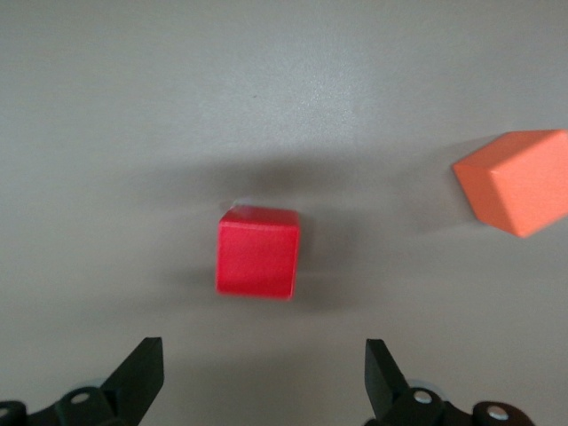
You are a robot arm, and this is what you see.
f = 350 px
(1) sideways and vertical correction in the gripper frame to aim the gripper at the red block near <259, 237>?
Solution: left: 0.3 inches, up: 1.8 inches
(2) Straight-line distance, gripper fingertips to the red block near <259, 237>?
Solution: around 2.7 inches
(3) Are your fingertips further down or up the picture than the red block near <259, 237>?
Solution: down
